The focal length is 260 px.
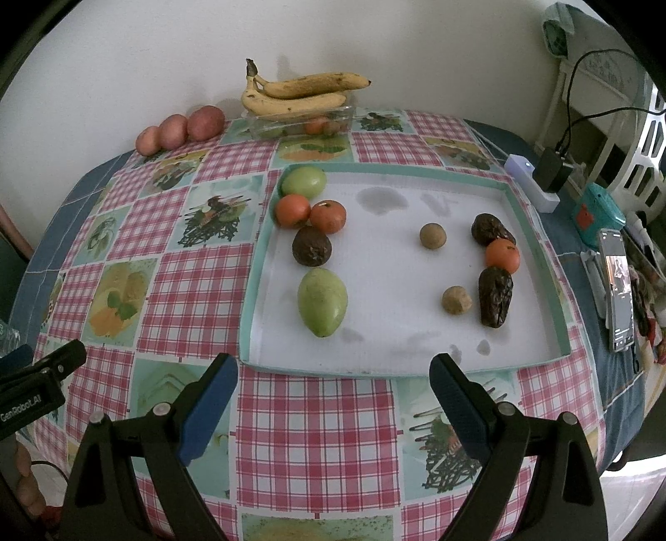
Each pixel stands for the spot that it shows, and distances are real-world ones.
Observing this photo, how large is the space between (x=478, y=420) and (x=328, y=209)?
0.708 feet

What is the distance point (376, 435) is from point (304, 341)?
0.096m

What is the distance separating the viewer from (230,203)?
0.982 ft

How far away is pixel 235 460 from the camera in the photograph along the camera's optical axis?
15.5 cm

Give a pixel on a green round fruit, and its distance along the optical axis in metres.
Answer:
(303, 182), 0.258 metres

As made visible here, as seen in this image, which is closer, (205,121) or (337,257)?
(337,257)

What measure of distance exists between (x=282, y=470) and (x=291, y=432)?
3.3 centimetres

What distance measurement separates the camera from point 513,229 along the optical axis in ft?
0.856

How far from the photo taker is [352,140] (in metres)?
0.361

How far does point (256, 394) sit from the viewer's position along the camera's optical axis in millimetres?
186

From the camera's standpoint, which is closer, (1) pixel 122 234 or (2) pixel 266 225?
(2) pixel 266 225

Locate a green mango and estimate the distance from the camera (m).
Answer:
[322, 301], 0.184 m

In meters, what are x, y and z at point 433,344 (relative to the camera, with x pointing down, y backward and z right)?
(0.049, -0.200, 0.086)

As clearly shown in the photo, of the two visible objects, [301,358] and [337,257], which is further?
[337,257]

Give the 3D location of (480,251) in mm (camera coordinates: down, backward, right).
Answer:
(-37, -244, 163)

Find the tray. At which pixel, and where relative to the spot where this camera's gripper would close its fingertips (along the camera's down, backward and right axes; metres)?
[537,246], offset (-0.082, -0.090, 0.233)

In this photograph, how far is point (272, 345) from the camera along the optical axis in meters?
0.204

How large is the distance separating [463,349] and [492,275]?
0.071m

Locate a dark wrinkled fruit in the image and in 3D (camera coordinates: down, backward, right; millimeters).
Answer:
(311,246), at (-35, -220, -18)

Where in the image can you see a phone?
(617, 289)

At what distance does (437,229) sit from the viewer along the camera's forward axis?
0.232 meters

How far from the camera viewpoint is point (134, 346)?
20.3 centimetres
